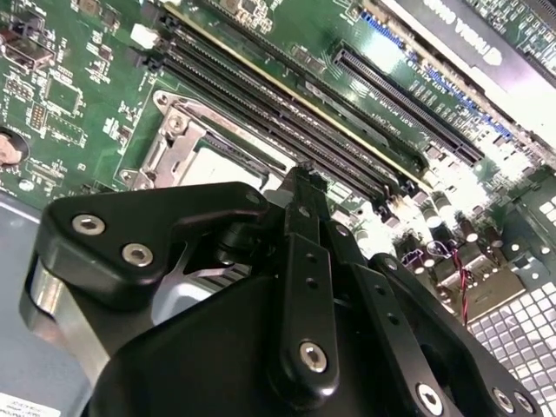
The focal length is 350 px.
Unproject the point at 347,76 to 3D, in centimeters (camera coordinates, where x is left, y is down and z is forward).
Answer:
(-3.3, -6.0, 16.0)

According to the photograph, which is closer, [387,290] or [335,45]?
[387,290]

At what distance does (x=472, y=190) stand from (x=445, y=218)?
2.2 centimetres

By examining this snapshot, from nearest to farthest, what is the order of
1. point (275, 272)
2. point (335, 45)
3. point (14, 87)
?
point (275, 272) < point (335, 45) < point (14, 87)

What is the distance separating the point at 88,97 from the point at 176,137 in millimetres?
50

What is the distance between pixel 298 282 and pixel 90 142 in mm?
165

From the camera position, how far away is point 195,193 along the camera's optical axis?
0.10 metres

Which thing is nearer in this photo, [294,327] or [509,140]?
[294,327]

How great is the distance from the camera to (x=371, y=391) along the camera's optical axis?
0.07 m

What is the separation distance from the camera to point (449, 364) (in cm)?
9.1

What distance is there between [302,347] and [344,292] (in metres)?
0.04

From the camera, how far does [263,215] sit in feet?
0.37

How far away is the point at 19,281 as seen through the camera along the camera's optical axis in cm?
19.3

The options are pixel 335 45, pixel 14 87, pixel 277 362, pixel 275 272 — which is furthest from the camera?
pixel 14 87

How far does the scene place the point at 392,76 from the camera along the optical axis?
0.16m

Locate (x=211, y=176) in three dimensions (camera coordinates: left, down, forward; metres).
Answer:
(0.036, -0.016, 0.190)

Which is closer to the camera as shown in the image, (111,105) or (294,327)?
(294,327)

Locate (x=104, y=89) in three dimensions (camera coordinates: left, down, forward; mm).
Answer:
(88, -59, 174)

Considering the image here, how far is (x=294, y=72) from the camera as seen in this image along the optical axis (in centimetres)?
15.2

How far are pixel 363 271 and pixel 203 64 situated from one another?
119 mm

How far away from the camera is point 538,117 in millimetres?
95

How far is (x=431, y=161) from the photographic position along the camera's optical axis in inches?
7.13

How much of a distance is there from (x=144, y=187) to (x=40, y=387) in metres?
0.11
